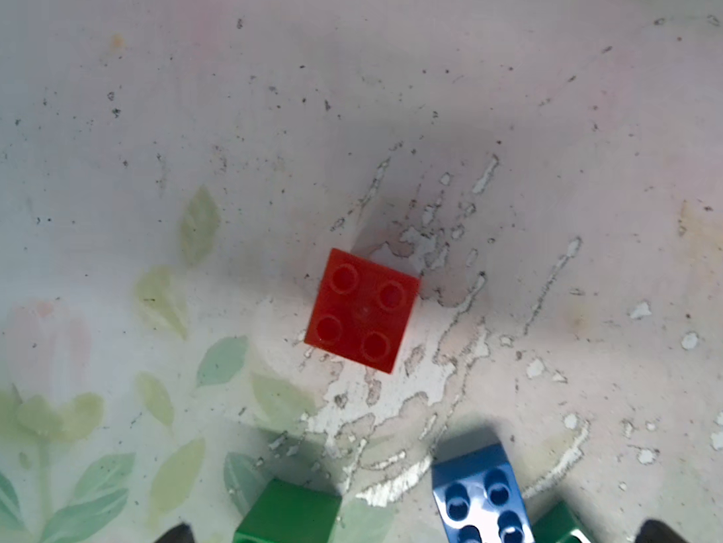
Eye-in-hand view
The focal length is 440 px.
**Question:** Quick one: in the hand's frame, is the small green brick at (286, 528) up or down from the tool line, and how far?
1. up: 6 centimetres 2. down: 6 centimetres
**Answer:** 2

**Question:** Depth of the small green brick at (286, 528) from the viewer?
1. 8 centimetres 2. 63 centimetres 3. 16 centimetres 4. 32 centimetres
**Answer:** 3

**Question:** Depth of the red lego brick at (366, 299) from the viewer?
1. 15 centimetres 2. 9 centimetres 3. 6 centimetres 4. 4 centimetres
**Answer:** 1

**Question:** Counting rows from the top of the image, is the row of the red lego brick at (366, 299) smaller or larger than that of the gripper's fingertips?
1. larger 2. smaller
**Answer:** 2

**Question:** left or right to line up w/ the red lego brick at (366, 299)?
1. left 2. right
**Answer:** 1

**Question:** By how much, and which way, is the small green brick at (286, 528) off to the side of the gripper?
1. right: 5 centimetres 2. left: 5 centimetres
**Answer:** 2

